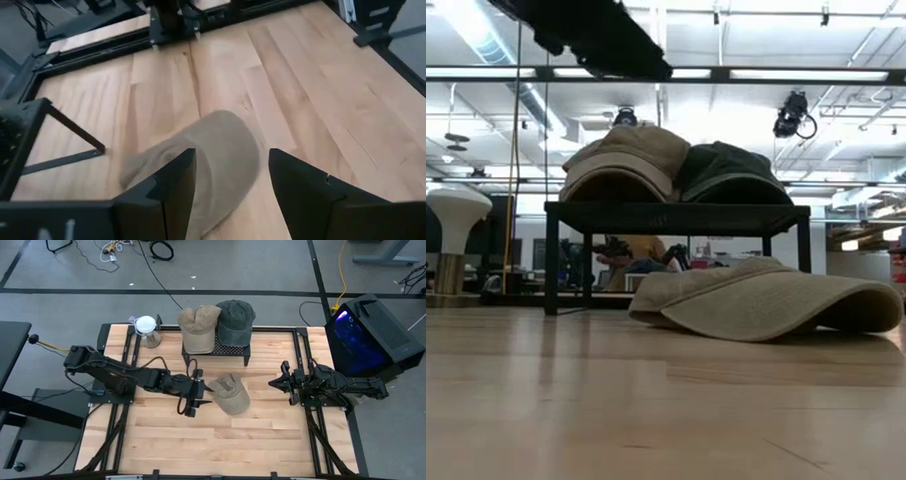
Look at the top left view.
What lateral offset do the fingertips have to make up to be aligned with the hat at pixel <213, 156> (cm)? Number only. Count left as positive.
1.2
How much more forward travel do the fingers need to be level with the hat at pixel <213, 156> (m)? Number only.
0.146
